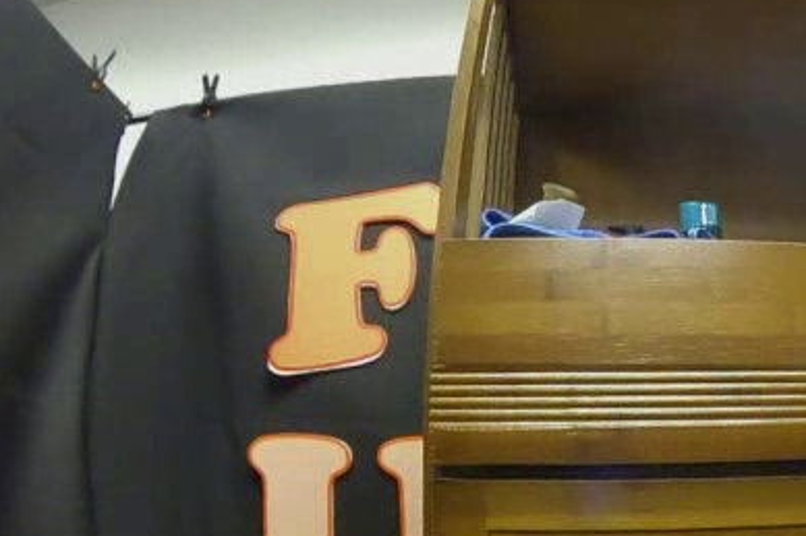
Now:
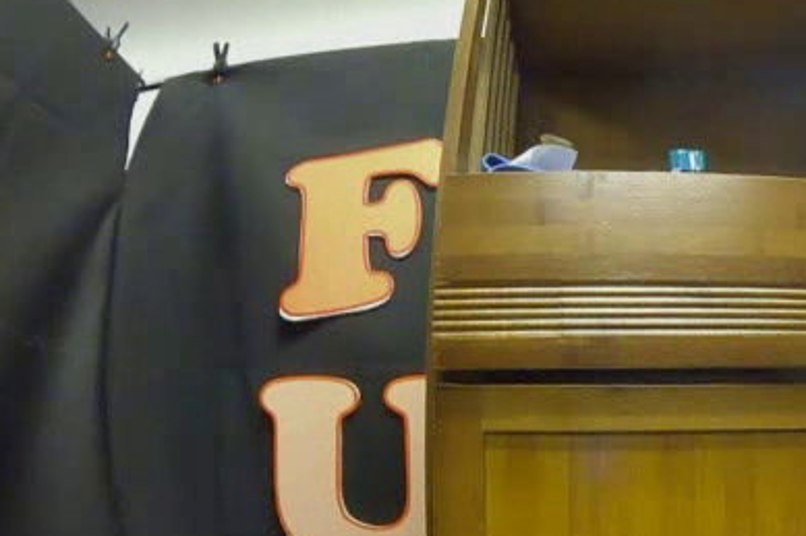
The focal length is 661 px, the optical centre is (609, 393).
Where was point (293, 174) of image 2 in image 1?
[283, 218]
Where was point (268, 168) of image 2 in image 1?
[257, 211]
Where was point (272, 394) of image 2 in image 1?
[261, 451]
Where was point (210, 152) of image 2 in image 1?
[198, 191]
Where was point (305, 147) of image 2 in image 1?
[296, 189]
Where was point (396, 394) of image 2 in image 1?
[391, 455]
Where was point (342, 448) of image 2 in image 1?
[334, 509]
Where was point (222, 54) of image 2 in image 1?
[211, 87]
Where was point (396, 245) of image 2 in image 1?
[390, 296]
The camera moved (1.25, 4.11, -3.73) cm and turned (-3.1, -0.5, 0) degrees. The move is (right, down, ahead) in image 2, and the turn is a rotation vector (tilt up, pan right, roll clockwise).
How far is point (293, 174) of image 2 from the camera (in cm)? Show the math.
In image 1: (283, 218)
Lens distortion: too large to triangulate
Depth ≈ 95.3 cm
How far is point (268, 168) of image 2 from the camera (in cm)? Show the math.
In image 1: (257, 211)
Lens distortion: too large to triangulate
Depth ≈ 96.4 cm
